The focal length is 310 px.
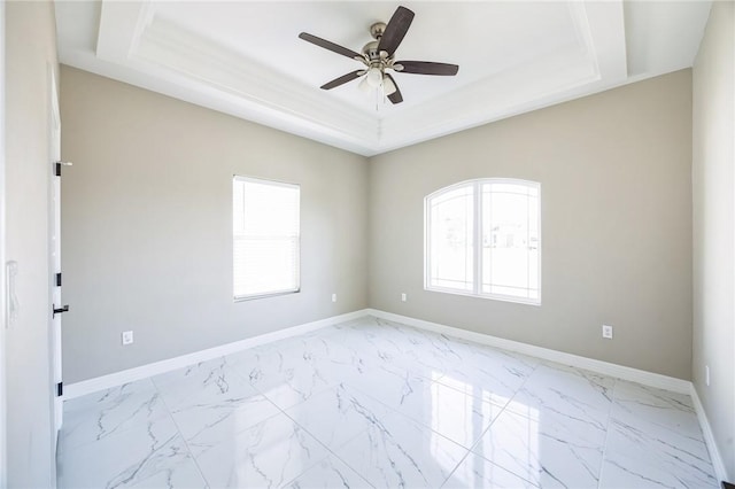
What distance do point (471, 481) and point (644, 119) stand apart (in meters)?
3.36

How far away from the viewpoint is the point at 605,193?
303cm

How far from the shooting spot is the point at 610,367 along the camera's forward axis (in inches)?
118

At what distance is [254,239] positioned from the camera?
12.7ft

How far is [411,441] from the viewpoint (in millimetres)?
2059

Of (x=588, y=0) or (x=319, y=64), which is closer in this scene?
(x=588, y=0)

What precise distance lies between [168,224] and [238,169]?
3.27 ft

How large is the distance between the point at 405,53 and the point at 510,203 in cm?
209

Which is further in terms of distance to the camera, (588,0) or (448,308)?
(448,308)

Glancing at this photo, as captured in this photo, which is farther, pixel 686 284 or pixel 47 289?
pixel 686 284

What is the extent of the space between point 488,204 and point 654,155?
1577mm

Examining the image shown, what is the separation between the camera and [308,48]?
2832 millimetres

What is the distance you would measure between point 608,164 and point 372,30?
257cm

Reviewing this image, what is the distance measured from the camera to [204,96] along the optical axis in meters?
3.14

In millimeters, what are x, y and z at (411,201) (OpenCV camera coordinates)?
(677, -660, 4703)

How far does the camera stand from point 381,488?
5.50 ft

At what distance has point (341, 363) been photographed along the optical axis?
3314 millimetres

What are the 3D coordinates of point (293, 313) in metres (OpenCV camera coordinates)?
(-1.02, 0.96, 4.25)

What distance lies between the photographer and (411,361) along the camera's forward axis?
3.38 metres

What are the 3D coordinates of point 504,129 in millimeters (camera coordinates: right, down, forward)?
(1649, -1387, 3689)

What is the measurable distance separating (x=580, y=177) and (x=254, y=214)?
3719 millimetres

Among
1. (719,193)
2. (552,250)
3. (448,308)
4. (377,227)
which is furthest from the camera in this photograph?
(377,227)

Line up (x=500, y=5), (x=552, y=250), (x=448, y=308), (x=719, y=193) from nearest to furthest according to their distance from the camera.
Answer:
(x=719, y=193)
(x=500, y=5)
(x=552, y=250)
(x=448, y=308)
